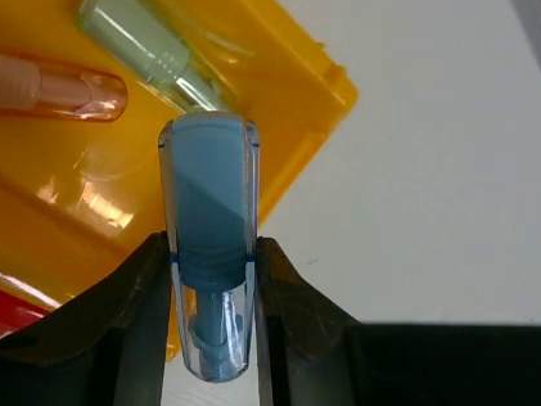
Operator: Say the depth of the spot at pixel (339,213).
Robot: Roughly 12.4 inches
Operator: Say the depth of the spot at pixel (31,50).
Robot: Roughly 7.3 inches
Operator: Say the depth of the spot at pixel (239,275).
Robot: Roughly 5.2 inches
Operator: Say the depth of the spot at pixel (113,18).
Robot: Roughly 7.3 inches
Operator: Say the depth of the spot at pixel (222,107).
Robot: Roughly 9.1 inches
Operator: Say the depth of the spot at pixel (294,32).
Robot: Roughly 6.4 inches
